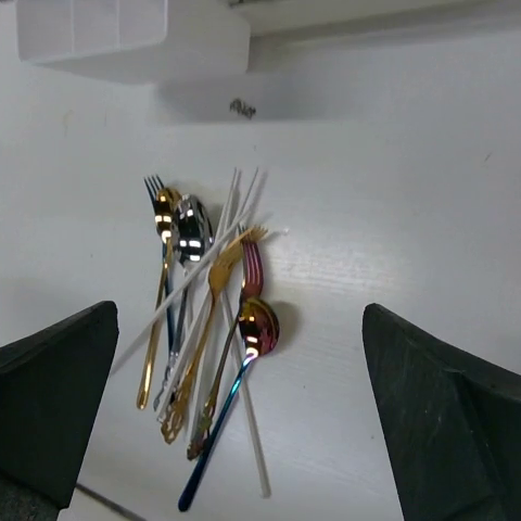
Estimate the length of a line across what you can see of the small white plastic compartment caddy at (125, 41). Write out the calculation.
Physical size: about 17.4 cm
Opposite edges: (18, 41), (249, 41)
Apparent size = 249 - 18 = 231 px
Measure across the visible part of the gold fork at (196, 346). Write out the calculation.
Physical size: about 19.0 cm
Opposite edges: (160, 430), (247, 229)
Apparent size = sqrt((247 - 160)^2 + (430 - 229)^2) = 219 px
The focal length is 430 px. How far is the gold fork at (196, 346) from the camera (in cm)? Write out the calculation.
Depth = focal length * physical size / apparent size = 430 * 19.0 / 219 = 37.3 cm
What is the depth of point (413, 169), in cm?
30.8
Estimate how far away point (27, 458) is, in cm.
9.1
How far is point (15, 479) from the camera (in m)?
0.087
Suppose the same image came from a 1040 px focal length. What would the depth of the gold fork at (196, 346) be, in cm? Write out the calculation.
Depth = focal length * physical size / apparent size = 1040 * 19.0 / 219 = 90.2 cm
